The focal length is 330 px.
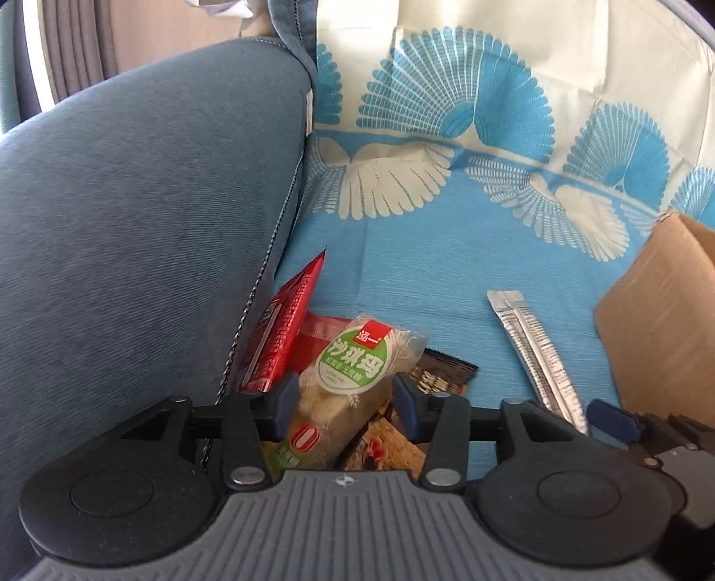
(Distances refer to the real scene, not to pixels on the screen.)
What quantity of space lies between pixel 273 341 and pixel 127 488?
0.139 metres

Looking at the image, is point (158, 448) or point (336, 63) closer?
point (158, 448)

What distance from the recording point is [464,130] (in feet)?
1.140

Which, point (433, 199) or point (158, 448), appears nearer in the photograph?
point (158, 448)

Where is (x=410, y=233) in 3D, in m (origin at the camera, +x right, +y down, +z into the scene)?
(0.059, -0.062, 0.304)

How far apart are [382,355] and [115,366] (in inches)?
4.80

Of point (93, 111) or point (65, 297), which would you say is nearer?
point (65, 297)

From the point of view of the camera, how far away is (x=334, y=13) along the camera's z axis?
0.941 feet

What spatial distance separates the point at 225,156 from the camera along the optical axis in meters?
0.152

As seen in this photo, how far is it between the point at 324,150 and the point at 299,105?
0.106 metres

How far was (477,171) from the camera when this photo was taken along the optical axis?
37.6cm

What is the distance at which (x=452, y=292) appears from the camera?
25.8 cm

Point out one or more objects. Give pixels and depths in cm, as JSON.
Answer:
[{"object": "brown packet", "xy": [440, 373], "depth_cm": 19.3}, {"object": "green-label pack", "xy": [344, 380], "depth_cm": 16.2}, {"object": "armrest", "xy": [134, 223], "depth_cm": 9.5}]

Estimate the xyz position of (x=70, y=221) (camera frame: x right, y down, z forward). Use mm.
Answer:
(-86, -24, 74)

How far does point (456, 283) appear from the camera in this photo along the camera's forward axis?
0.265m

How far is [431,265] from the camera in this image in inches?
10.89

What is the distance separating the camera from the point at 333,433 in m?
0.152

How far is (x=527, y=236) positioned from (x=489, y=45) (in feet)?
0.816
